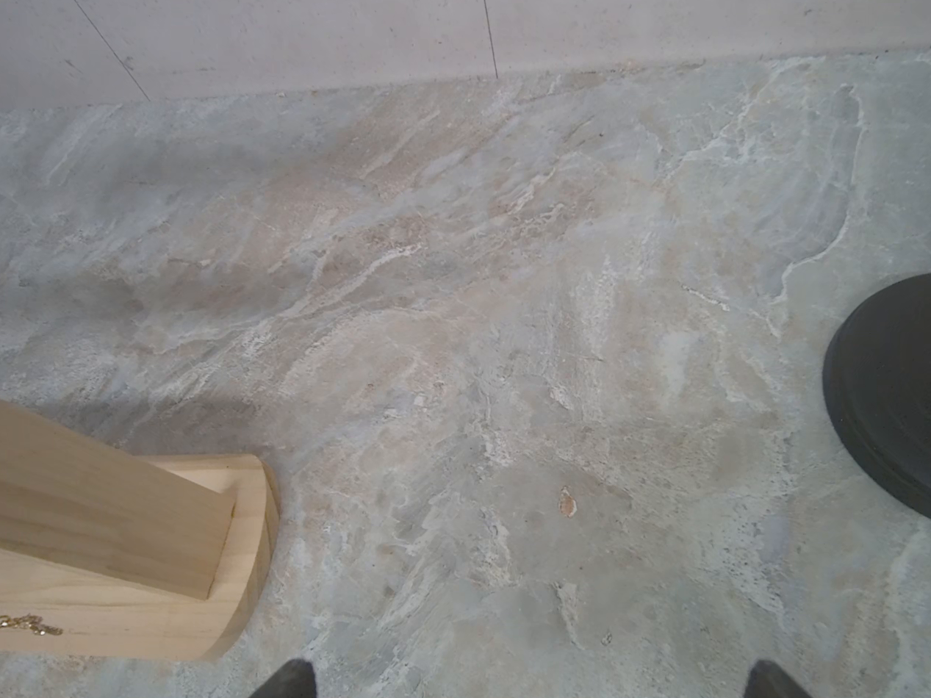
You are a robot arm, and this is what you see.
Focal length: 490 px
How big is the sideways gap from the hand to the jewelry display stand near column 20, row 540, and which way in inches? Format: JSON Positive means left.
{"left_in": 6.0}
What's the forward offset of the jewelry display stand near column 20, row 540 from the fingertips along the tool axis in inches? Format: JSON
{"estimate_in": 2.0}
